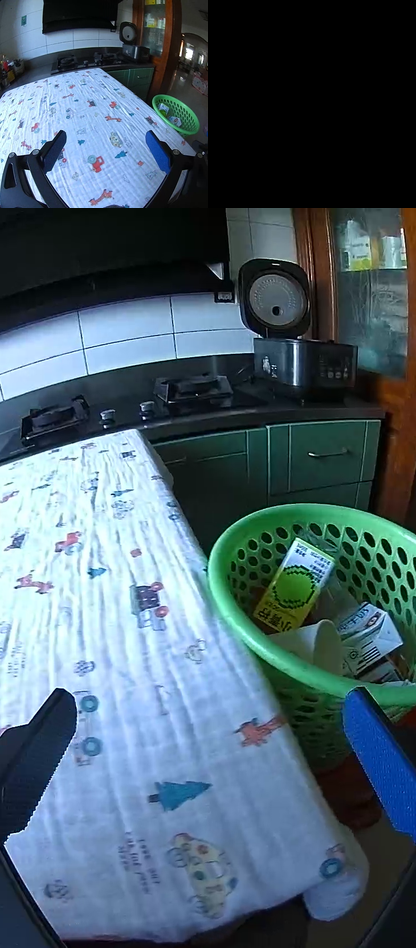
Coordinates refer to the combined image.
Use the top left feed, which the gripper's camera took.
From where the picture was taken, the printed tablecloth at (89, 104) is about 36.2 cm away.
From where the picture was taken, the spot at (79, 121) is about 29.1 cm away.
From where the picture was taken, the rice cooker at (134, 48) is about 87.7 cm away.
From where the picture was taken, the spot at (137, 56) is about 91.6 cm away.
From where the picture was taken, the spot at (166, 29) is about 68.1 cm away.
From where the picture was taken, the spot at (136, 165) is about 18.5 cm away.
